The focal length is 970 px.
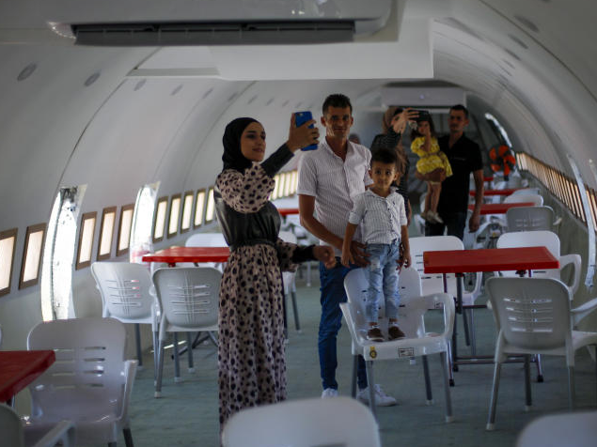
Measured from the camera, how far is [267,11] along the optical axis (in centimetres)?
560

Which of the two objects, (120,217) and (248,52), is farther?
(120,217)

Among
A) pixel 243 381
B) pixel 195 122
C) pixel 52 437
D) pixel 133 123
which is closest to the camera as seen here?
pixel 52 437

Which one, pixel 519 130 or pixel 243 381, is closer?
pixel 243 381

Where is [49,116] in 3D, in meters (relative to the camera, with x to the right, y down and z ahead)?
(-2.34, -1.00, 9.11)

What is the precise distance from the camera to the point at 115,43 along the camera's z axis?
19.2ft

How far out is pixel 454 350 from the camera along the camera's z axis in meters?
9.28

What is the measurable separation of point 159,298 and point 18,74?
2560 millimetres

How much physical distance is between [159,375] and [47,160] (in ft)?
7.93

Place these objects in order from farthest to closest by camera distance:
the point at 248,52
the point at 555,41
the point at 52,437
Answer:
the point at 248,52, the point at 555,41, the point at 52,437

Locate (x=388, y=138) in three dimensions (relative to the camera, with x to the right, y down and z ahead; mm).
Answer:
(750, -707, 8028)

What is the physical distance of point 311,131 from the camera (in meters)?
5.56

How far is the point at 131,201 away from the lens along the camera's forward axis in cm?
1303

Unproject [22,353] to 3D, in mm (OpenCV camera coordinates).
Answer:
(-1556, 733, 5506)

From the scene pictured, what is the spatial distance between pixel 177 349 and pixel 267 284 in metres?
4.05

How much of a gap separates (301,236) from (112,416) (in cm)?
1273

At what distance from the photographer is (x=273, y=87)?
1815 centimetres

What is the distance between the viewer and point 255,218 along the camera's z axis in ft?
18.3

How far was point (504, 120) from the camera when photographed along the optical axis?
3425cm

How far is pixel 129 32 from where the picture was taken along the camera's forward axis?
229 inches

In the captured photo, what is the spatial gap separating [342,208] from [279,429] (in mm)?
3858

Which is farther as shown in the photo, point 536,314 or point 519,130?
point 519,130

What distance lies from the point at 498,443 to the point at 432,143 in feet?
13.7
